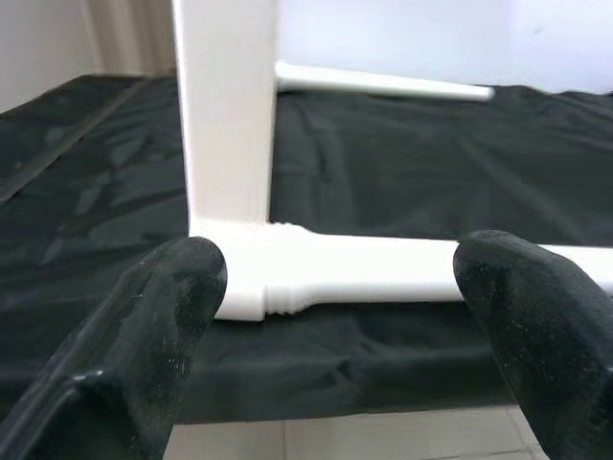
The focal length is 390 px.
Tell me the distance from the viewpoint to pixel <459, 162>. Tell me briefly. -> Estimated at 0.403 m.
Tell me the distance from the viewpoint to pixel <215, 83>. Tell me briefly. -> Estimated at 0.168 m.
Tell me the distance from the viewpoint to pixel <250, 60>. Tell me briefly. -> Estimated at 0.165 m.
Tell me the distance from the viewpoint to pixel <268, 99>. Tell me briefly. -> Estimated at 0.175 m.
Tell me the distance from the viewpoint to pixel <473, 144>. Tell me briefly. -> Estimated at 0.450 m.
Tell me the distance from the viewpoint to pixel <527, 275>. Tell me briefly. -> Estimated at 0.074 m.
